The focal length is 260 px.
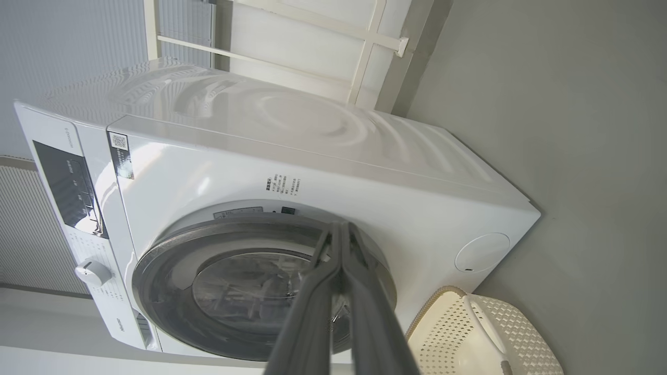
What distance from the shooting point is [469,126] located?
66.1 centimetres

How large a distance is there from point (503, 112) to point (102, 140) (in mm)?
714

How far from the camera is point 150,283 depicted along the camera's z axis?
374mm

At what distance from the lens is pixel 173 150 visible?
0.316m

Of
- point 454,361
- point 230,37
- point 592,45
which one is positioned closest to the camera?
point 592,45

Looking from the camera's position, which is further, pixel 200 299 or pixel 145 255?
pixel 200 299

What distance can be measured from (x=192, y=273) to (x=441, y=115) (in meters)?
0.786

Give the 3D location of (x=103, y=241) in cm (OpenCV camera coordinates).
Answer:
(-37.3, 8.8, 39.7)

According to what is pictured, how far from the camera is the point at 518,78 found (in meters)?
0.525

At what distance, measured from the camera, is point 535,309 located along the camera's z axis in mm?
409

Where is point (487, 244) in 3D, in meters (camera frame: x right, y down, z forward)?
(0.268, 0.101, 0.441)

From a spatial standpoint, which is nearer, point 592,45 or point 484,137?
point 592,45

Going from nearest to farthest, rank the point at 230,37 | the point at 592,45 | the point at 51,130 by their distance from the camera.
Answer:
1. the point at 51,130
2. the point at 592,45
3. the point at 230,37

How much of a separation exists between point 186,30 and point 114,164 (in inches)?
32.14

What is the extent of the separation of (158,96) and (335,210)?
332mm

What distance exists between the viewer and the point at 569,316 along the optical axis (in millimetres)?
358

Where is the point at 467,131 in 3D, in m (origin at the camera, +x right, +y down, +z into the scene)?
(0.350, -0.147, 0.666)

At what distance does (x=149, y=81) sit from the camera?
0.429m

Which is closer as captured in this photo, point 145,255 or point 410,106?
point 145,255

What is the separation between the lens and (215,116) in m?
0.387

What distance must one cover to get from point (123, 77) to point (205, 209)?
0.287 m

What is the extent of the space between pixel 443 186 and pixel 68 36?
134.4 centimetres

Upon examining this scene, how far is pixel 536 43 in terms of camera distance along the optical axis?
49.3 cm
